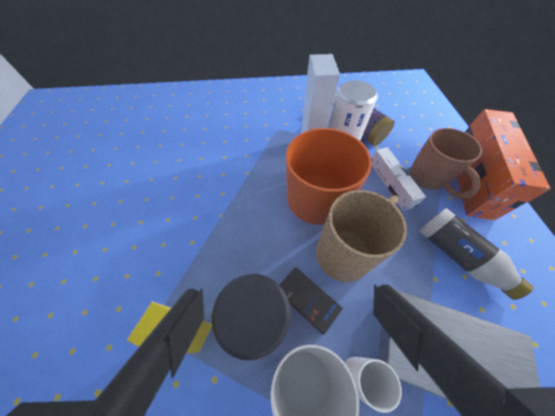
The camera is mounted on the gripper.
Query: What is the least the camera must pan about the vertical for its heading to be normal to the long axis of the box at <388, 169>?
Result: approx. 73 deg
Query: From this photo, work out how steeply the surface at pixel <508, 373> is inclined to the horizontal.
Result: approx. 0 deg
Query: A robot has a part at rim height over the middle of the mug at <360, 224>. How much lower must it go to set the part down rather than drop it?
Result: approx. 10.6 centimeters
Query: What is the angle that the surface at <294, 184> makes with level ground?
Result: approx. 87 deg
